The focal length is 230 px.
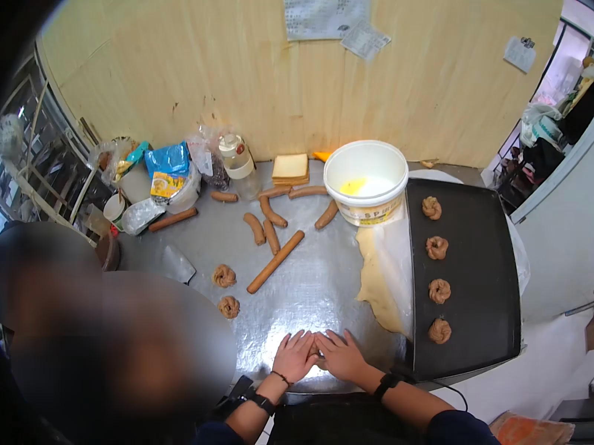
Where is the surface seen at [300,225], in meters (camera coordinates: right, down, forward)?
(0.011, 0.010, 0.723)

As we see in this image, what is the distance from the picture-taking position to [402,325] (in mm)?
513

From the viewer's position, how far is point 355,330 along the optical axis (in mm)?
570

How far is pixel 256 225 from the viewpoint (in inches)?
28.83

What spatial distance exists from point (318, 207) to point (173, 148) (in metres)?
0.61

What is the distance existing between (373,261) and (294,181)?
38.3 centimetres

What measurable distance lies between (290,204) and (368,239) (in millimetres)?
286

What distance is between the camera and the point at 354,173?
2.495 feet

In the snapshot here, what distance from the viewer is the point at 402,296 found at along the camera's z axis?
1.743ft

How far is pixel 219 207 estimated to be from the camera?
0.80 metres

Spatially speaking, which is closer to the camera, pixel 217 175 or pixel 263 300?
pixel 263 300

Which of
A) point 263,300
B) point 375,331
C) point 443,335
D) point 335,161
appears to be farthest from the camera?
point 335,161

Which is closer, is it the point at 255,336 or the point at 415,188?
the point at 255,336

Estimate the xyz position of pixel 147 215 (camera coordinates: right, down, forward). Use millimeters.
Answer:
(-661, -29, 846)

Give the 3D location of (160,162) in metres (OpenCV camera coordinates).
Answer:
(-0.541, -0.229, 0.753)

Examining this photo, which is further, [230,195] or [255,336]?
[230,195]

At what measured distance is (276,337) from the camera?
576 mm

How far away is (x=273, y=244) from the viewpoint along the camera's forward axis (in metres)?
0.69

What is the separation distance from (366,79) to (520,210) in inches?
75.33

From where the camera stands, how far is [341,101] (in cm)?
62.2

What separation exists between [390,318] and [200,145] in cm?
81.7

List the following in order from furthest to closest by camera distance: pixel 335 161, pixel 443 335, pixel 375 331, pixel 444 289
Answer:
1. pixel 335 161
2. pixel 375 331
3. pixel 444 289
4. pixel 443 335

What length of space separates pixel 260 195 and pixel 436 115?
0.67m
